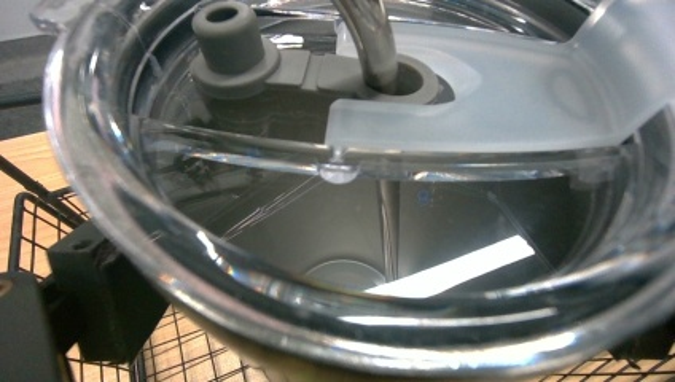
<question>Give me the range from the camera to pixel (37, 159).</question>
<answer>24.5cm.</answer>
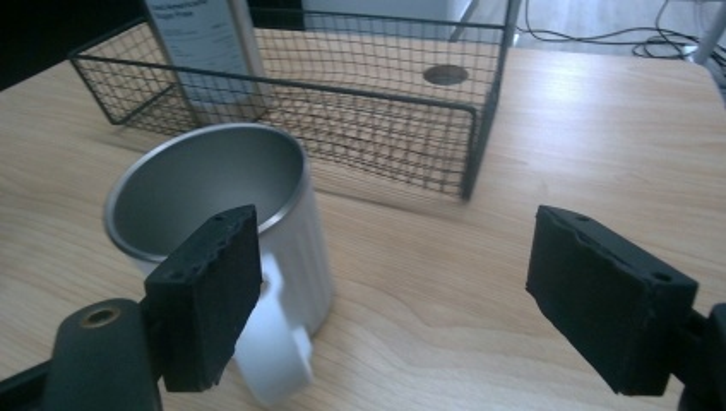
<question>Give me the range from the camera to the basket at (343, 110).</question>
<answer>37.9cm.</answer>
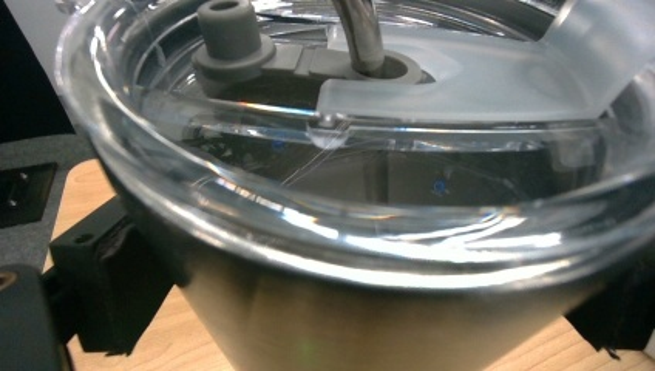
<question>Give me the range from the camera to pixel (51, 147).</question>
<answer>134.9cm.</answer>
